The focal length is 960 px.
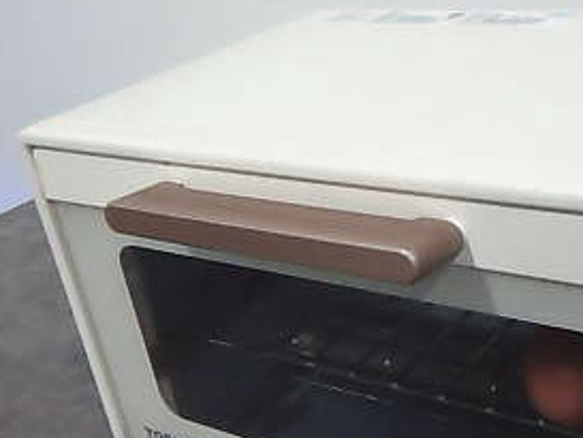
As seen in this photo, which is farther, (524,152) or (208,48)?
(208,48)

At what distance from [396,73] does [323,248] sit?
0.443 feet

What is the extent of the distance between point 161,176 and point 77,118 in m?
0.066

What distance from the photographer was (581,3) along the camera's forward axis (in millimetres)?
677

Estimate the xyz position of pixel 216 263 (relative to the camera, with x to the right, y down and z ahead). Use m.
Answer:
(-0.030, 0.018, 0.398)

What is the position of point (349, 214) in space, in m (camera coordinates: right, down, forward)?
(0.018, -0.001, 0.309)

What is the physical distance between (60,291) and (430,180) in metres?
0.532

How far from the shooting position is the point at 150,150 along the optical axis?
371 mm

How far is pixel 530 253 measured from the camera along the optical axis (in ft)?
0.914

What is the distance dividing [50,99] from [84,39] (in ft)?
0.290

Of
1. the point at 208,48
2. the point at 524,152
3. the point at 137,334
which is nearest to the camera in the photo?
the point at 524,152

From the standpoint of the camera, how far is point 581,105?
0.329m

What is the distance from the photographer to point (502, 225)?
281mm

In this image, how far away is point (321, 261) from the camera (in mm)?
297

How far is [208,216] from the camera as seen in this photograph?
0.330 metres

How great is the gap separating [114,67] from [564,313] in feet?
2.381

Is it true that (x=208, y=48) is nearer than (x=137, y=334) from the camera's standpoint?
No

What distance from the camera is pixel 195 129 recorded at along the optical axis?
37.9 centimetres

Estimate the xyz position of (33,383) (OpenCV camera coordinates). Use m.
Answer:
(-0.165, 0.107, 0.645)

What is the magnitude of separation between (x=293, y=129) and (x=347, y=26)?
0.162 meters

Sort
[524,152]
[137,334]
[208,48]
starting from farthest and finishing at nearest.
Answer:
1. [208,48]
2. [137,334]
3. [524,152]

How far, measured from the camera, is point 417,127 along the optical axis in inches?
13.25

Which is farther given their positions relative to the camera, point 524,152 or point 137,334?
point 137,334
